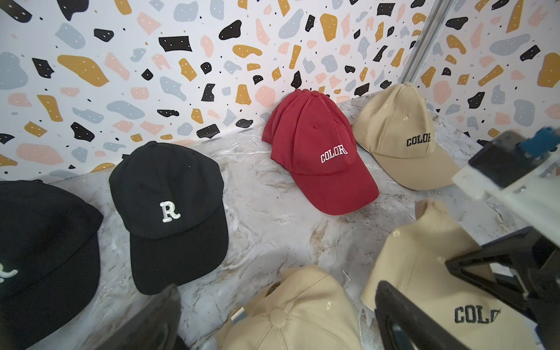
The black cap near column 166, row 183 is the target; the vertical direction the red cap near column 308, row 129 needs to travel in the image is down.
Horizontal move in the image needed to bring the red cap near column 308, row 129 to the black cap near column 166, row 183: left.
